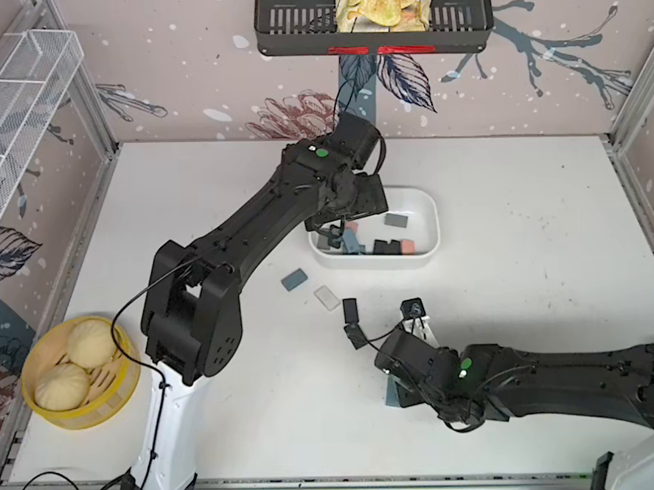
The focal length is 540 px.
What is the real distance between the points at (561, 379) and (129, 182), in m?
0.96
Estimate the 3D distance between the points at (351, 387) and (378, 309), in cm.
15.4
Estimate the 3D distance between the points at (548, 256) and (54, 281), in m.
0.97
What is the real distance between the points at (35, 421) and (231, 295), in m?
0.55
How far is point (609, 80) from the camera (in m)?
1.19
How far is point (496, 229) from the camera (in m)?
1.07
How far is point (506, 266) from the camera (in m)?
1.01
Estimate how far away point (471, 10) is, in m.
0.96
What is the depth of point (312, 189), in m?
0.64
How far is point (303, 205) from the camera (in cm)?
63.0
